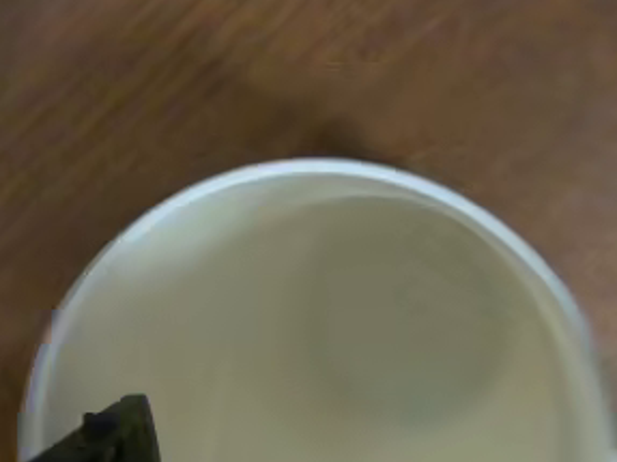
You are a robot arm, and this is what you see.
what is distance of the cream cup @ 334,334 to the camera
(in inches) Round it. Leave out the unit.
7
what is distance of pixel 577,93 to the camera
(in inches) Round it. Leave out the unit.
6
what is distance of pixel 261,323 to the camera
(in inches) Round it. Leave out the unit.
7
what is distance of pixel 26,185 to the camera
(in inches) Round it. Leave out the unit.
8
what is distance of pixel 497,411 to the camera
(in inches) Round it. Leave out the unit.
6
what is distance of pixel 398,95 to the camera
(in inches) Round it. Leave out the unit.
7
